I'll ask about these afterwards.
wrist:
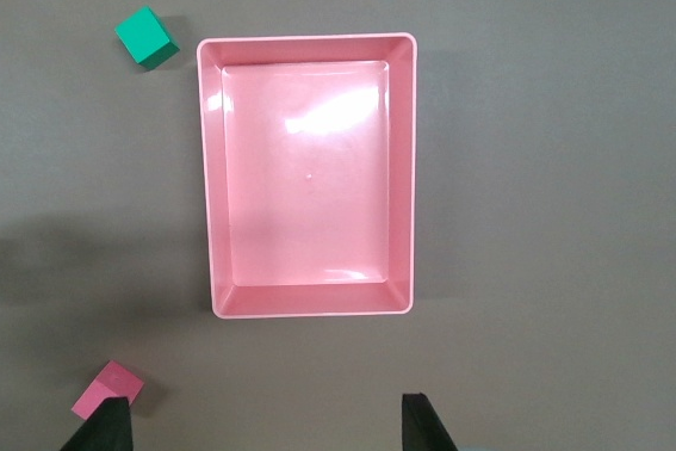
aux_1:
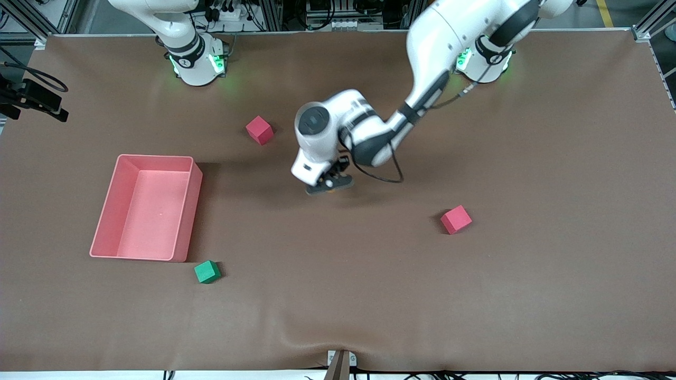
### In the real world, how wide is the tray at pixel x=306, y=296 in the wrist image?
24.6 cm

